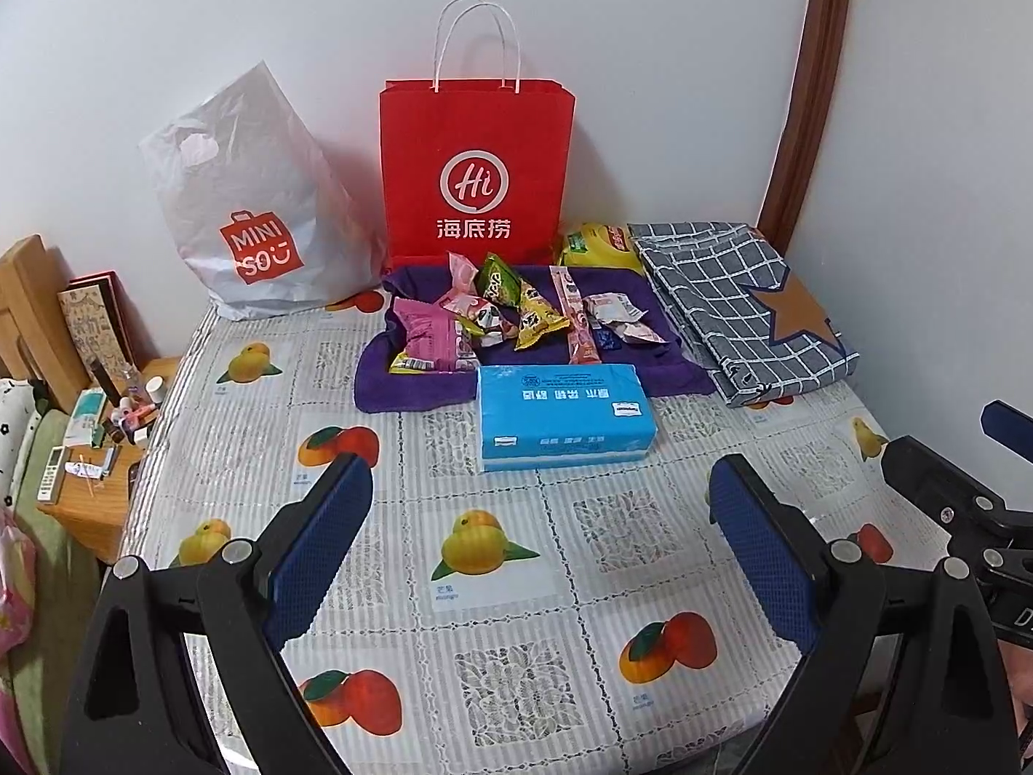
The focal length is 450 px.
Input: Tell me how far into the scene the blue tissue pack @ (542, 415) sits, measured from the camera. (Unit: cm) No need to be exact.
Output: Approx. 38 centimetres
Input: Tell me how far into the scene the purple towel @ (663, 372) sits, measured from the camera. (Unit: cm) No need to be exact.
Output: Approx. 47 centimetres
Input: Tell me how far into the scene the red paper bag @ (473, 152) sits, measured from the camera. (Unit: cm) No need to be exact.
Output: Approx. 50 centimetres
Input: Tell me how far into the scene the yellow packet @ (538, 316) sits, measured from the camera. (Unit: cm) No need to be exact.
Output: Approx. 51 centimetres
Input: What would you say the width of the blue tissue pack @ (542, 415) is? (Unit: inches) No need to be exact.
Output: Approx. 4 inches
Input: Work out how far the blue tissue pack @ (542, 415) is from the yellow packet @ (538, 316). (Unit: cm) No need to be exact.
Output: Approx. 16 centimetres
